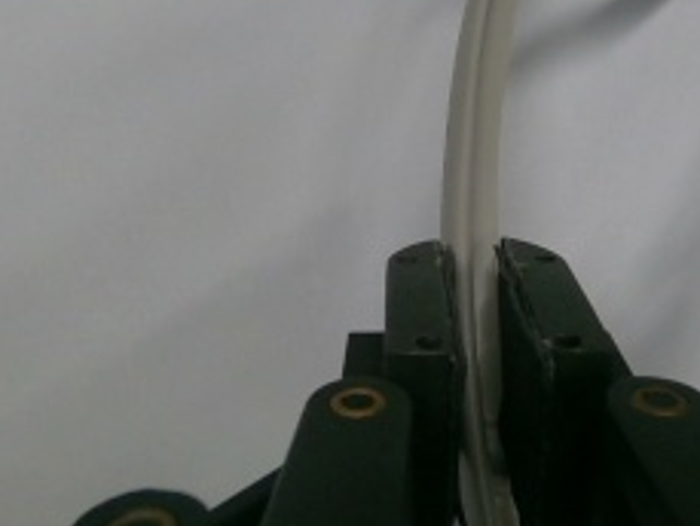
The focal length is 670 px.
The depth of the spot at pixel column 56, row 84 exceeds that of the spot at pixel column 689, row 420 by 9.1 centimetres.
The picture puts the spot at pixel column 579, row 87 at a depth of 15.2 centimetres.
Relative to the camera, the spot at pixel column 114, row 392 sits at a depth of 13.3 centimetres.
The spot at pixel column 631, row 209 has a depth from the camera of 14.2 centimetres.
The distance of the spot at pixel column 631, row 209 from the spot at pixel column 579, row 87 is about 3.2 centimetres.
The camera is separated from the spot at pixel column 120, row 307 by 13.9 centimetres.
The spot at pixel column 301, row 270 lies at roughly 14.0 centimetres from the camera.
